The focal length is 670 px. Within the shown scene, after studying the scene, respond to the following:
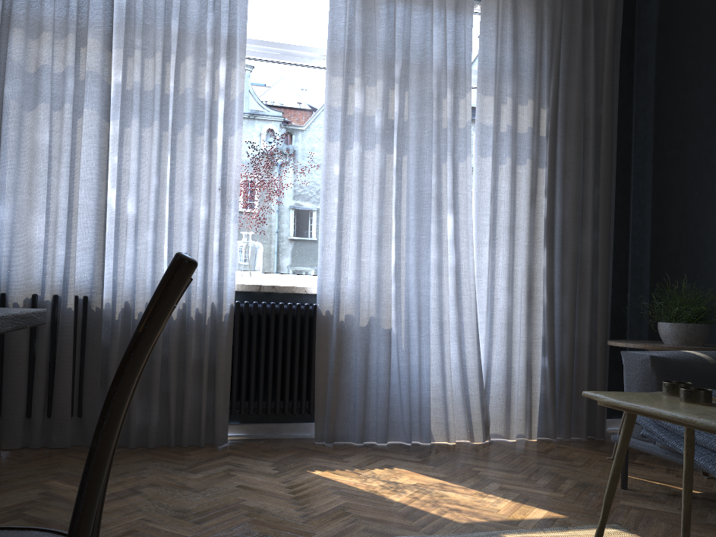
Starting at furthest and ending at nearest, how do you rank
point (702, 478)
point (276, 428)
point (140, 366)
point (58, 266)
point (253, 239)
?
point (253, 239) → point (276, 428) → point (58, 266) → point (702, 478) → point (140, 366)

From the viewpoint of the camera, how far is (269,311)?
358cm

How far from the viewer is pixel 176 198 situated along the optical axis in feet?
11.1

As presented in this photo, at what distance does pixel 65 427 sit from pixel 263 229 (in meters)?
1.48

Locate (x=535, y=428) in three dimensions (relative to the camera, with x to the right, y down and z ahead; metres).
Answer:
(1.03, 0.93, 3.86)

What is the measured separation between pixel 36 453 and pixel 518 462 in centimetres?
230

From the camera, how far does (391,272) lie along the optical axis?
3.67 meters

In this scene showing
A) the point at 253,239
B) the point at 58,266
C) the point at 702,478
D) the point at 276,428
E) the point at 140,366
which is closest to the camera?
the point at 140,366

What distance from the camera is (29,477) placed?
272 centimetres

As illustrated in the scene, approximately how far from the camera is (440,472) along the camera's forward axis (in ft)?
9.95

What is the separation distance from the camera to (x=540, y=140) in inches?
155

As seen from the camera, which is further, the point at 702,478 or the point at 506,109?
the point at 506,109

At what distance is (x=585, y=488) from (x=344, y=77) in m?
2.37

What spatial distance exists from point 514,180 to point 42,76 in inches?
100

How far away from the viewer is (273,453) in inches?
130

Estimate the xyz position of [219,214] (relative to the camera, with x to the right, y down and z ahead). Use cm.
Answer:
(-72, -28, 349)

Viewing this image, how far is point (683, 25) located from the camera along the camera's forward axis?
398cm

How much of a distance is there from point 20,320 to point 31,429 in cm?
244

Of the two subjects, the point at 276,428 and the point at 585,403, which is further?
the point at 585,403

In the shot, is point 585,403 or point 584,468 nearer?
point 584,468

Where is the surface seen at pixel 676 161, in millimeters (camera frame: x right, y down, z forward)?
(1870, -628, 3976)

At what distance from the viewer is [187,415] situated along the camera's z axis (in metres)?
3.35

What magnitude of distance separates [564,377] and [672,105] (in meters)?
1.74
